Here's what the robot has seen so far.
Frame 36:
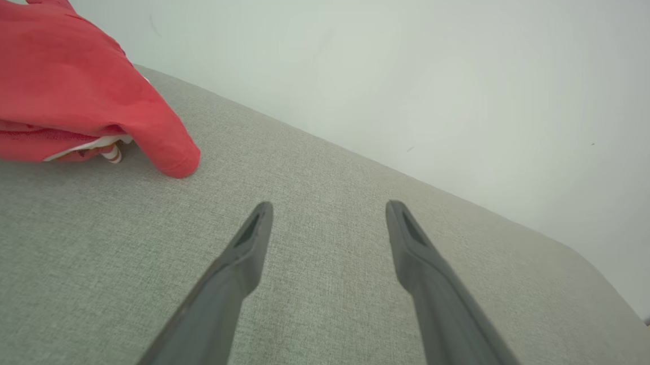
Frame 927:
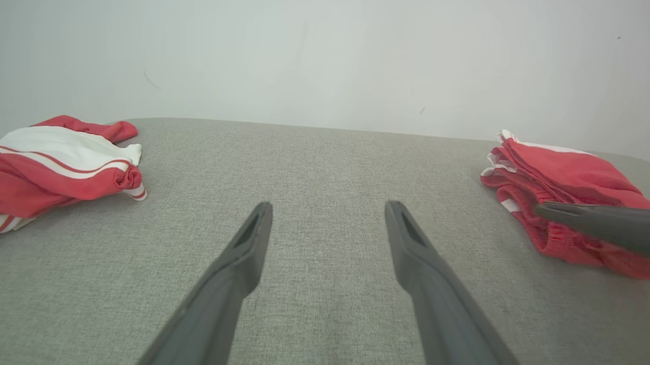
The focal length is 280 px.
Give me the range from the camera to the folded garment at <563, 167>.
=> About 28 cm
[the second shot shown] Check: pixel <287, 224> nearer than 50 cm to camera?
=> Yes
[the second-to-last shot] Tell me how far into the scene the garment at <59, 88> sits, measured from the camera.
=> About 18 cm
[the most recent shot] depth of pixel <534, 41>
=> About 57 cm
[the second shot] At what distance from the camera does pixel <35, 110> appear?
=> About 62 cm
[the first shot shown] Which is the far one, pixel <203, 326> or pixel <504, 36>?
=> Pixel <504, 36>
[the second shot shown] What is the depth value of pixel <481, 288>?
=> About 21 cm
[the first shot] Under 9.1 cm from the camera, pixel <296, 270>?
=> No
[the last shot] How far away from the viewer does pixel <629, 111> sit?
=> About 64 cm
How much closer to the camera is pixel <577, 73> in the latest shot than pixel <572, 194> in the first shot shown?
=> 11 cm
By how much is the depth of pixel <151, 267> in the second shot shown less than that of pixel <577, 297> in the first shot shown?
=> 19 cm
